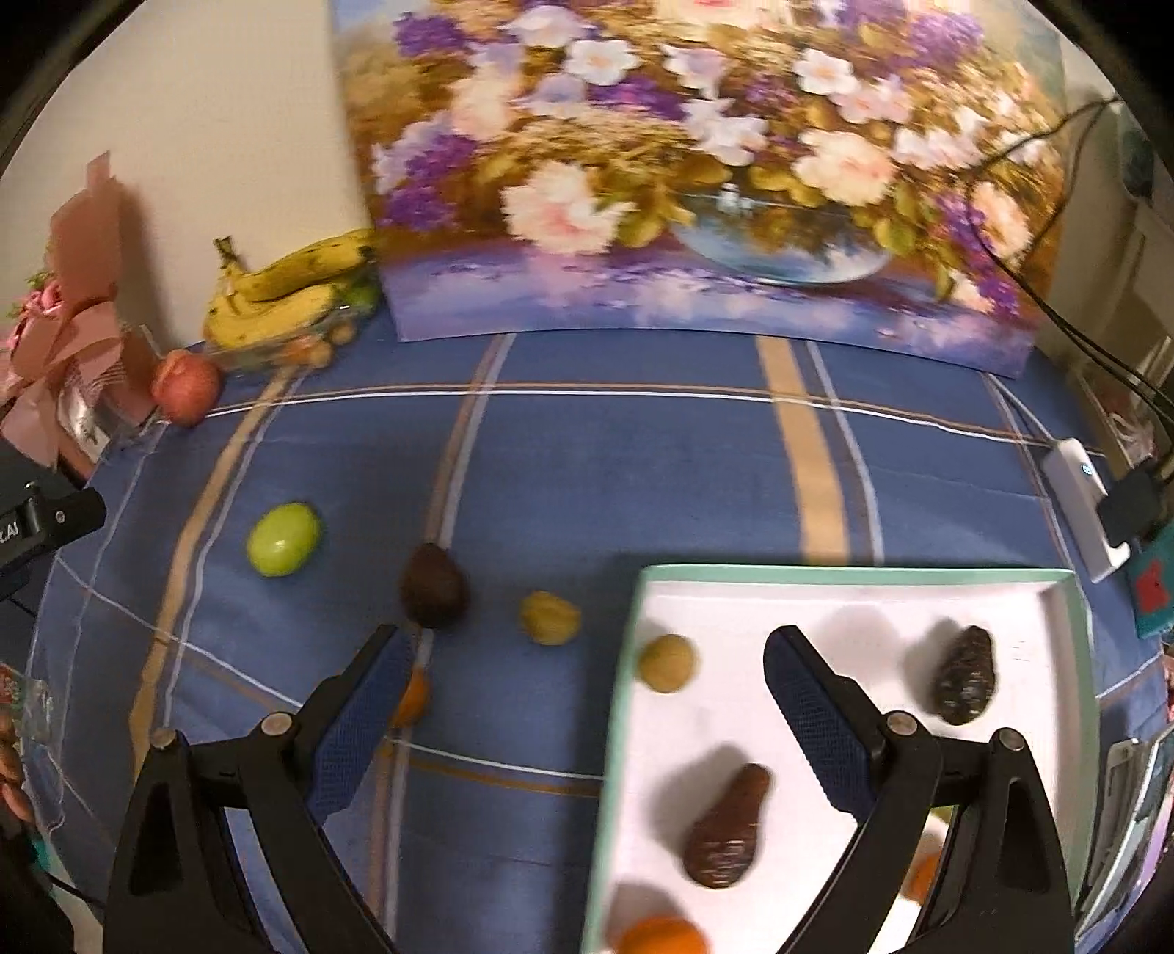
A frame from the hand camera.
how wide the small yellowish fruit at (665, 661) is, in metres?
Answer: 0.027 m.
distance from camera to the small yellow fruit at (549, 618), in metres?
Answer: 0.194 m.
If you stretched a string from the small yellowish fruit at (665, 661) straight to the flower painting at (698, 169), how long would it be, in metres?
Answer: 0.291 m.
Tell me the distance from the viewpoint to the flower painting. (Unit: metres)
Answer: 0.228 m.
